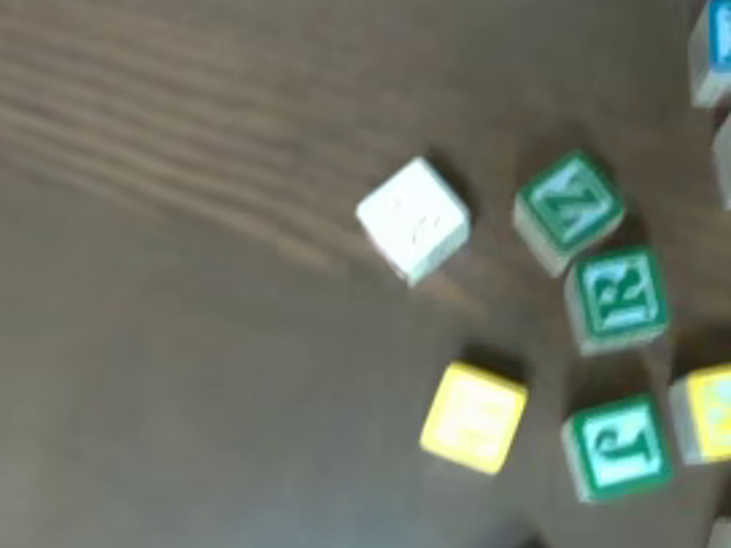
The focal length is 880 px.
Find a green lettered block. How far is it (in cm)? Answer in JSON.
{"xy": [616, 444], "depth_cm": 30.5}
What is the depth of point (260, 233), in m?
0.35
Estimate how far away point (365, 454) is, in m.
0.34
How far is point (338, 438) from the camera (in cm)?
33.7
